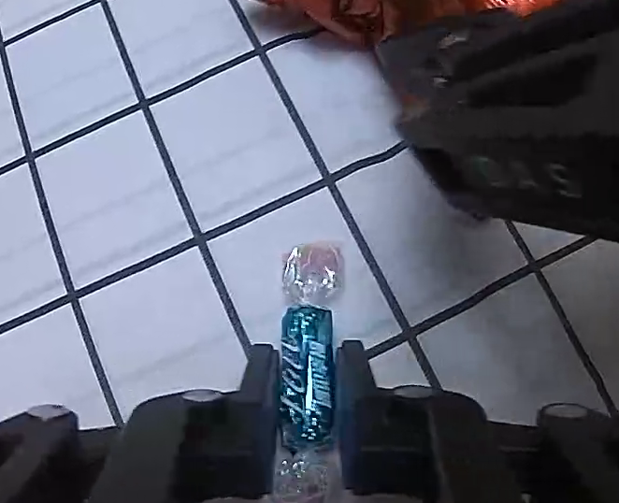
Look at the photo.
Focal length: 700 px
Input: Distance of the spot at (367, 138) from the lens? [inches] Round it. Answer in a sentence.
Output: The camera is separated from the spot at (367, 138) by 8 inches.
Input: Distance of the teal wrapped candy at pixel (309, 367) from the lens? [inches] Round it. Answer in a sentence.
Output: The camera is separated from the teal wrapped candy at pixel (309, 367) by 5 inches.
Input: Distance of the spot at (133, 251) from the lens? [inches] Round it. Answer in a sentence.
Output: The camera is separated from the spot at (133, 251) by 7 inches.
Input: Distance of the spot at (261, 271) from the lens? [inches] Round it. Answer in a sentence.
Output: The camera is separated from the spot at (261, 271) by 7 inches.
